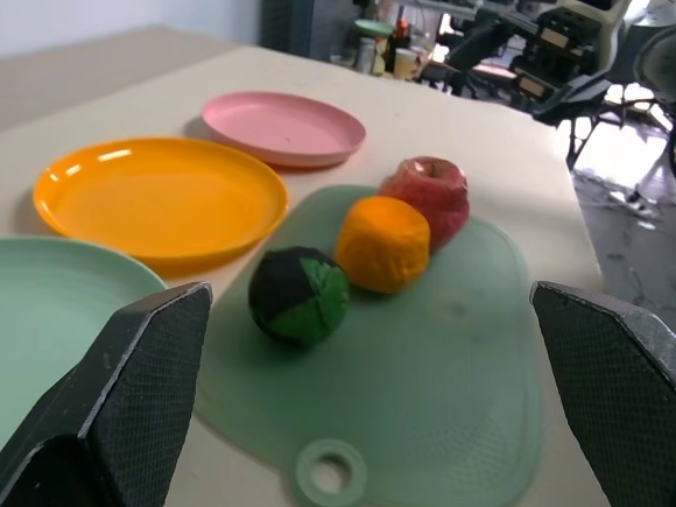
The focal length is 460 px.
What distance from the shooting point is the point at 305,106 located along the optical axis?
0.610m

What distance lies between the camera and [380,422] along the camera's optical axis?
242 millimetres

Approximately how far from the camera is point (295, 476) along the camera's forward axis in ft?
0.682

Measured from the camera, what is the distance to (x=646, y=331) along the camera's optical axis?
71 millimetres

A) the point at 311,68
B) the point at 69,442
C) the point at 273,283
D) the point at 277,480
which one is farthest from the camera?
the point at 311,68

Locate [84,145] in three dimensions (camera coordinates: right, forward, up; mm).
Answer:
(-249, 444, 107)

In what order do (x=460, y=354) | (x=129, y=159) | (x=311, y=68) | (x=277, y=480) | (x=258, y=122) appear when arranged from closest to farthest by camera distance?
1. (x=277, y=480)
2. (x=460, y=354)
3. (x=129, y=159)
4. (x=258, y=122)
5. (x=311, y=68)

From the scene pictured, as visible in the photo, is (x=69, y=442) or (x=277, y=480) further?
(x=277, y=480)

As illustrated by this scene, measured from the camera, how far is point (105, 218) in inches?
13.70

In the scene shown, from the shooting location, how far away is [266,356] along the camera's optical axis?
26.5cm

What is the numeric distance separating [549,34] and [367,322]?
0.833 ft

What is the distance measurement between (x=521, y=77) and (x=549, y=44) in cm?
3.2

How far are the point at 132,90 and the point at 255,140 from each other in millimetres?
209

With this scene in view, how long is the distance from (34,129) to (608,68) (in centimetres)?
52.0

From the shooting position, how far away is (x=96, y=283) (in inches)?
11.16

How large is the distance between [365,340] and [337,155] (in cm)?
25.7

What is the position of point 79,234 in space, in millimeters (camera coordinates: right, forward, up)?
(-185, 325, 13)

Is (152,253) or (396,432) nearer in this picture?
(396,432)

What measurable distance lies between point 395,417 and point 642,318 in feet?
0.626

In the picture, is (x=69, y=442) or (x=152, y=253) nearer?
(x=69, y=442)

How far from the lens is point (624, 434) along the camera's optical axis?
7.1 cm

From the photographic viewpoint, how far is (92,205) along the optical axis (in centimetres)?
35.9

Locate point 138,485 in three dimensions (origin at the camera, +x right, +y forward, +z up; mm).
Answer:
(-29, 65, -34)
